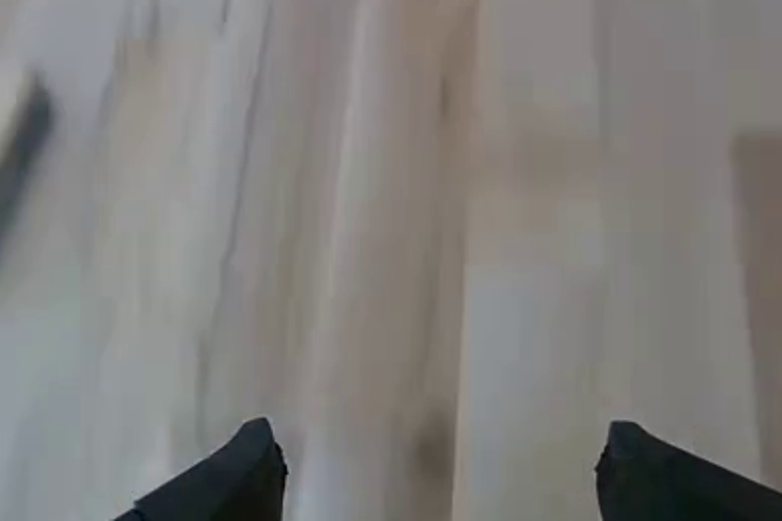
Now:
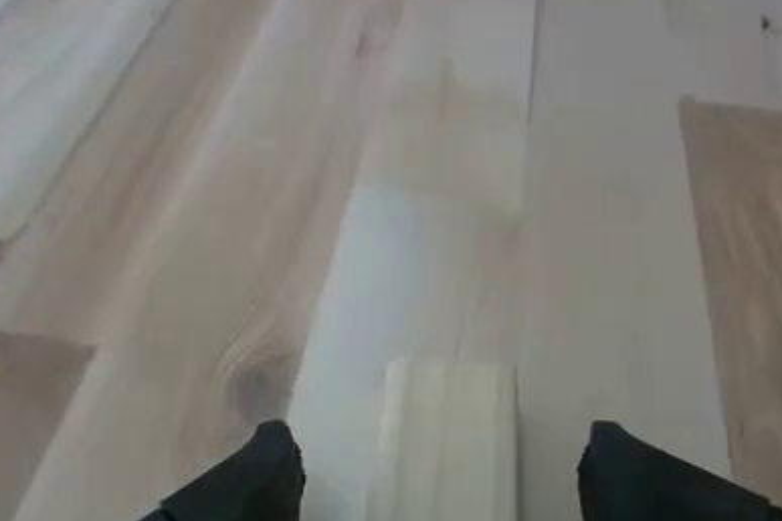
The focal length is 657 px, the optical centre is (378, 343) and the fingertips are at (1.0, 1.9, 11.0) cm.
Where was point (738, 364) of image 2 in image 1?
[769, 399]
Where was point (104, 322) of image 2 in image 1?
[304, 403]
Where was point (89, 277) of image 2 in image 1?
[281, 363]
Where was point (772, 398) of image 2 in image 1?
out of view
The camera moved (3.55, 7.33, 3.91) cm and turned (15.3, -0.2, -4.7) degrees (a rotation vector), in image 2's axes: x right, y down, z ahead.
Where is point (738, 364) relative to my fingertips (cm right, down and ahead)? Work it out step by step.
Match in image 1: (769, 399)
Lens distortion: small
Without the rotation = (769, 399) rotated by (-15.3, 0.2, 4.7) degrees = (785, 620)
Shift in y = 620 - 364 = 256 px
Pixels from centre = 620 - 343 = 277 px
Depth = (focal length × move down - pixels from centre × move ahead) / shift = (657 × 7.33 - 277 × 3.91) / 256 = (4815.81 - 1083.07) / 256 = 3732.74 / 256 = 14.6 cm
Right of the camera = (x - centre x) × depth / focal length = (738 - 378) × 14.6 / 657 = 8.0 cm
Down from the camera = (y - centre y) × depth / focal length = (364 - 343) × 14.6 / 657 = 0.5 cm
Offset = (right, down, depth) - fingertips = (8.0, 0.5, 14.6) - (1.0, 1.9, 11.0) = (7.0, -1.4, 3.6) cm
Between the fingers? no
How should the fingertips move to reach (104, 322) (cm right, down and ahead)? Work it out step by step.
Match in image 1: (304, 403)
Lens distortion: small
Without the rotation = (304, 403) rotated by (-15.3, 0.2, 4.7) degrees = (289, 582)
Shift in y = 582 - 322 = 260 px
Pixels from centre = 582 - 343 = 239 px
Depth = (focal length × move down - pixels from centre × move ahead) / shift = (657 × 7.33 - 239 × 3.91) / 260 = (4815.81 - 934.49) / 260 = 3881.32 / 260 = 14.9 cm
Right of the camera = (x - centre x) × depth / focal length = (104 - 378) × 14.9 / 657 = -6.2 cm
Down from the camera = (y - centre y) × depth / focal length = (322 - 343) × 14.9 / 657 = -0.5 cm
Offset = (right, down, depth) - fingertips = (-6.2, -0.5, 14.9) - (1.0, 1.9, 11.0) = (-7.2, -2.4, 3.9) cm
Between the fingers? no
